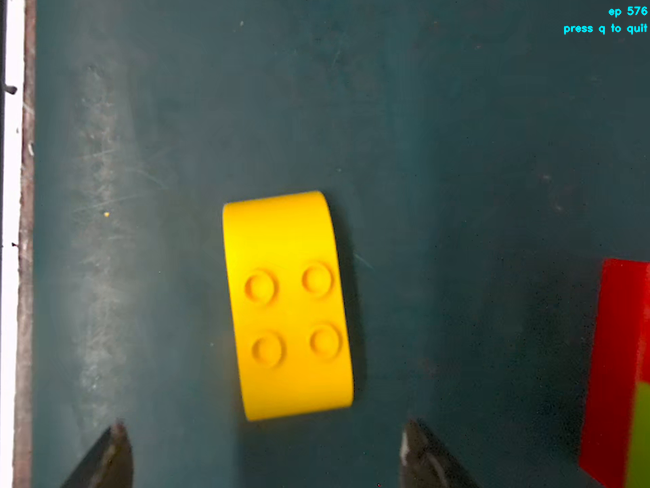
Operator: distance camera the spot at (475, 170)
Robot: Around 16.7 centimeters
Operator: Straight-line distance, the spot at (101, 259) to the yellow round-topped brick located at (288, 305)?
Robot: Around 6.6 centimeters
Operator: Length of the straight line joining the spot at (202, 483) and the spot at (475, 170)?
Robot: Around 13.5 centimeters
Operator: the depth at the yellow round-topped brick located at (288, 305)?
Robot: Around 13.5 centimeters
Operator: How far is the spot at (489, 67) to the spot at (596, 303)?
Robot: Around 8.4 centimeters
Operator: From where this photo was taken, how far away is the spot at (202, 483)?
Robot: Around 15.4 centimeters
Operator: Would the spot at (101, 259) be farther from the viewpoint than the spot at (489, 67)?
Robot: No
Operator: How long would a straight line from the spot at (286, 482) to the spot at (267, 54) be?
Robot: Around 13.5 centimeters
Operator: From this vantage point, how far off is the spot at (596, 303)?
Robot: Around 17.6 centimeters
